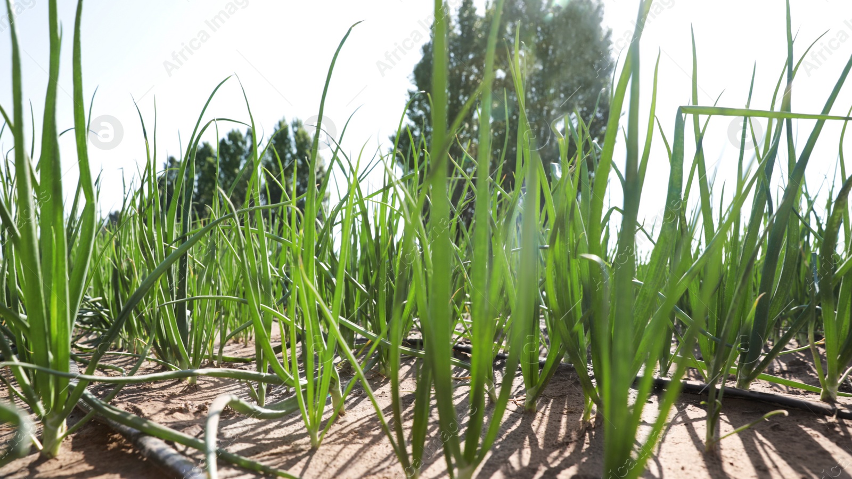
Depth reading at the black irrigation hose at pixel (150, 446) in centimetres? Tell me briefly.
Answer:
The depth is 46.9 cm.
